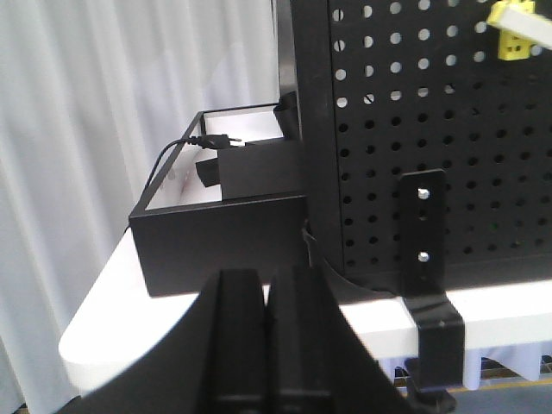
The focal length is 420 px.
### Which is the more faraway one, pixel (166, 175) or pixel (36, 122)?
pixel (36, 122)

### Which of pixel (209, 241) or pixel (216, 301) is the shorter distance from the camera?
pixel (216, 301)

### Can you measure pixel (216, 301) to pixel (363, 32)? (in inches)
7.7

